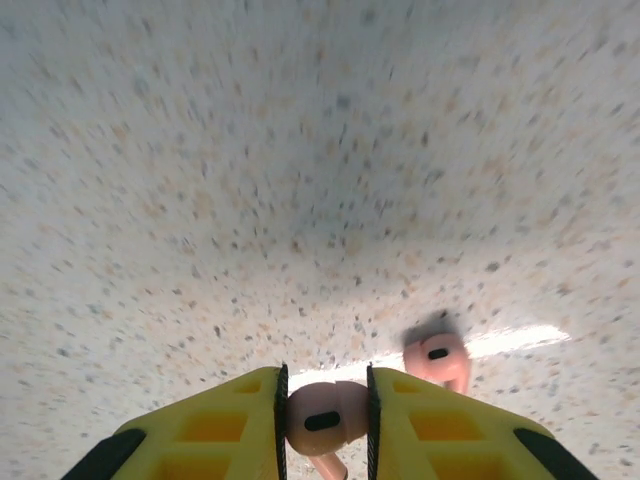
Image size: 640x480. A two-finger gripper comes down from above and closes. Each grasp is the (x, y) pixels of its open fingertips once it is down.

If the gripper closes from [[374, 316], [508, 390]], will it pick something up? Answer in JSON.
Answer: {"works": false, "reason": "slips"}

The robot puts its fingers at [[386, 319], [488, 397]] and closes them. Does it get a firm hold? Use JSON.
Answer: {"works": false, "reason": "slips"}

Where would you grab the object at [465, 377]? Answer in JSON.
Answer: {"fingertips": [[408, 413], [477, 287]]}

